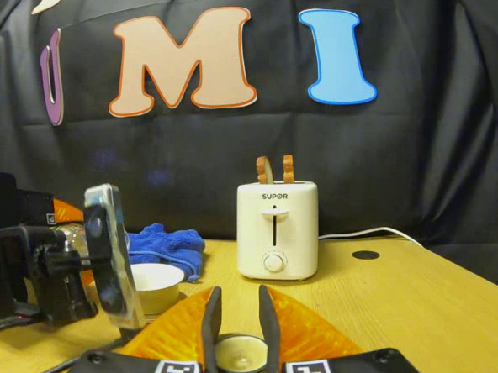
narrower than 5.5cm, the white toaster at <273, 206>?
no

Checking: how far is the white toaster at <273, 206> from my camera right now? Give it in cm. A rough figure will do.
about 38cm

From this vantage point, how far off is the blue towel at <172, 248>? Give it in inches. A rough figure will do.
about 17in

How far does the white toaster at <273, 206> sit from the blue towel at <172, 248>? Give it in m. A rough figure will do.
about 0.19m

